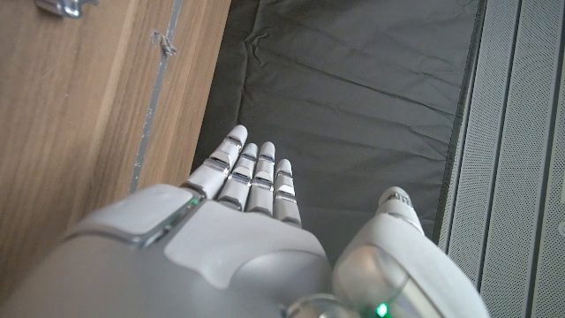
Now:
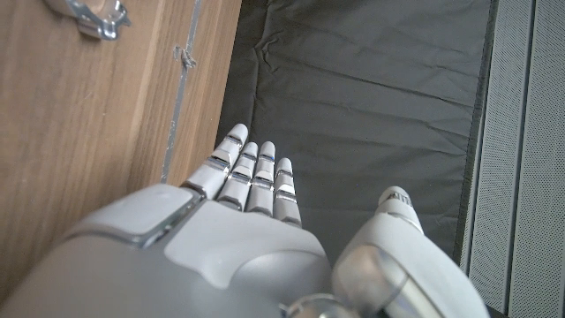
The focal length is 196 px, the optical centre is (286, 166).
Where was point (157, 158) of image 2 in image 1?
[131, 145]
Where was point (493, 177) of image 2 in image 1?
[471, 184]
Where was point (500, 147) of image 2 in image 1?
[478, 155]
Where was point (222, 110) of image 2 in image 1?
[208, 102]
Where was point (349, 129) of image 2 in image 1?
[335, 129]
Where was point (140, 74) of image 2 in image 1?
[111, 57]
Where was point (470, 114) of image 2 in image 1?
[452, 122]
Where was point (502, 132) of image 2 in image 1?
[482, 142]
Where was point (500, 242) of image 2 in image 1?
[474, 245]
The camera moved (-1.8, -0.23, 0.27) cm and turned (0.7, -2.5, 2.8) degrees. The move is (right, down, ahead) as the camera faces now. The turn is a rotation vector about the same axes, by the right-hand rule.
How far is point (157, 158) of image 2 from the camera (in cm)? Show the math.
In image 1: (131, 145)
Lens distortion: small
Without the rotation = (131, 145) rotated by (-0.7, 2.5, -2.8) degrees = (144, 155)
Disparity in x = 144 - 157 = -13 px
Pixels from centre = 144 - 286 = -142 px
Depth = (focal length · move right - pixels from centre · move ahead) / disparity = (196 · (-1.8) - (-142) · 0.27) / (-13) = (-352.8 - (-38.34)) / (-13) = -314.46 / (-13) = 24.2 cm
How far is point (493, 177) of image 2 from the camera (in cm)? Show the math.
In image 1: (471, 184)
Lens distortion: small
Without the rotation = (471, 184) rotated by (-0.7, 2.5, -2.8) degrees = (489, 178)
Disparity in x = 489 - 493 = -4 px, too small to triangulate
Depth ≈ 104.1 cm
